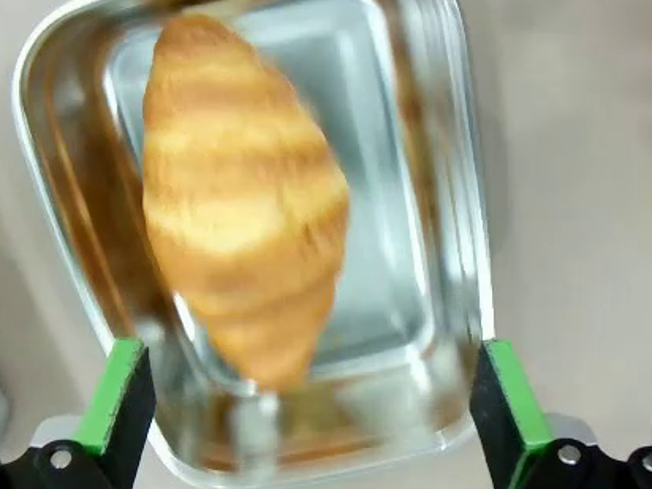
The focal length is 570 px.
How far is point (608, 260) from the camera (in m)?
0.236
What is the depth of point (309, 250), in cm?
18.0
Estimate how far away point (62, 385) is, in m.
0.246
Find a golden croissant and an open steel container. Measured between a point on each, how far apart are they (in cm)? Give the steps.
Golden croissant: pixel (242, 214), depth: about 16.8 cm
Open steel container: pixel (435, 40), depth: about 15.7 cm
Offset across the image: about 7.5 cm
Depth offset = 16.8 - 15.7 = 1.1 cm
Distance = sqrt(offset across the image^2 + depth offset^2) = sqrt(7.5^2 + 1.1^2) = 7.6 cm
